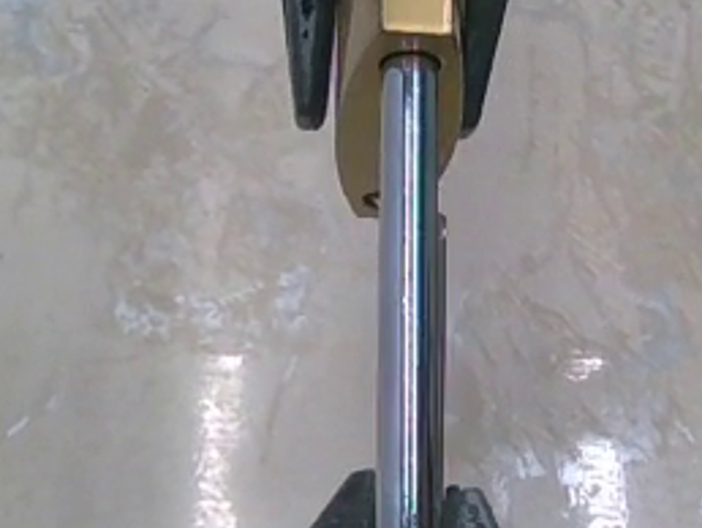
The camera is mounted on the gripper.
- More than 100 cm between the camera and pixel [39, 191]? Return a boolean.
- false
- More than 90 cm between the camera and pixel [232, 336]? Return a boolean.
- false
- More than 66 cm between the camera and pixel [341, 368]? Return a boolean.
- false
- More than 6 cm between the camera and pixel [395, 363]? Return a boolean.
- true
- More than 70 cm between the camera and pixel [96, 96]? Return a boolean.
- false
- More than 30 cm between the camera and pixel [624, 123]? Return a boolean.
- true
